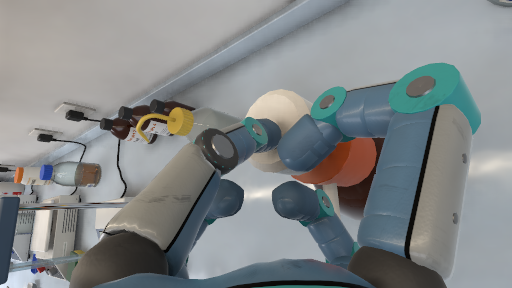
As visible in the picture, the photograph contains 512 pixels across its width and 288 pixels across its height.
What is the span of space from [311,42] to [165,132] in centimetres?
41.1

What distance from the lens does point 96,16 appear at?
44.0 centimetres

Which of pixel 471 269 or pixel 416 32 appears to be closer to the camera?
pixel 471 269

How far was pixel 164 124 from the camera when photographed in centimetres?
63.8

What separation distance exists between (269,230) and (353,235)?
0.478 feet

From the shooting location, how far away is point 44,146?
113.0 centimetres

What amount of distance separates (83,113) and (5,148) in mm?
660

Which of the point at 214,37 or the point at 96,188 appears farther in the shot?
the point at 96,188

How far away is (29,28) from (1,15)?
0.122 ft

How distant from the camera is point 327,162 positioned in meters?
0.159

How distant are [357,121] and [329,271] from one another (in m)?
0.049

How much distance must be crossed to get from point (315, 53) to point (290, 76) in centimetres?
5.8

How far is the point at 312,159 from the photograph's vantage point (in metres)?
0.085

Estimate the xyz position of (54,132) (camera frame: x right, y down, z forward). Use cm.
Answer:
(-74.1, -4.2, 95.0)

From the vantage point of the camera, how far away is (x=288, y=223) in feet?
1.416

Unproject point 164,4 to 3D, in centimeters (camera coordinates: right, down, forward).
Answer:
(-15.1, -23.0, 42.6)

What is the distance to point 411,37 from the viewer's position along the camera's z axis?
358 millimetres

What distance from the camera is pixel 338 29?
431 millimetres

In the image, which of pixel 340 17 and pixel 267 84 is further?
pixel 267 84

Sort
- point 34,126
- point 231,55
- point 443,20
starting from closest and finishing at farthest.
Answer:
point 443,20 → point 231,55 → point 34,126

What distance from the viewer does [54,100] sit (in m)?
0.723

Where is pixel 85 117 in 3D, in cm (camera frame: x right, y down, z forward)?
(-52.8, -8.2, 80.0)

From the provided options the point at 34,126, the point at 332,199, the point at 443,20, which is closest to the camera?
the point at 332,199
